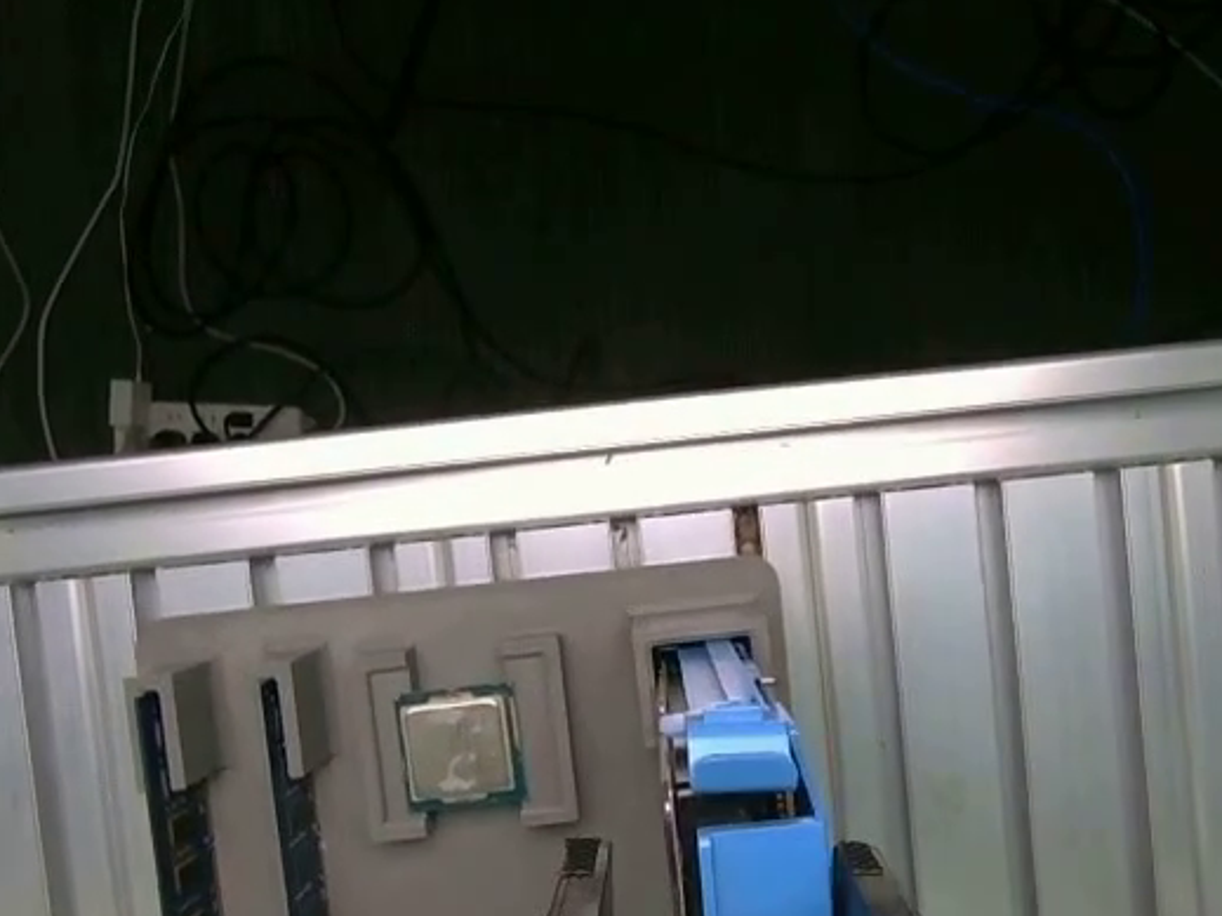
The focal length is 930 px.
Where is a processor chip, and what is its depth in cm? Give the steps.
Pixel: (457, 747)
Edges: (403, 754), (517, 742)
Apparent size = √((517 − 403)² + (754 − 742)²) = 115 px
Physical size ≈ 3.6 cm
Depth = focal length × physical size / apparent size = 930 × 3.6 / 115 = 29.1 cm
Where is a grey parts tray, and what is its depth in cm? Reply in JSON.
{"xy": [620, 615], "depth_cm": 29.7}
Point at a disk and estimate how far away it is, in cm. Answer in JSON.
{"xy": [735, 768], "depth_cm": 15.7}
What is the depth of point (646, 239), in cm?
112.8
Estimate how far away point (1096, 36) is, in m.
1.123
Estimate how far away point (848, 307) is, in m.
1.133
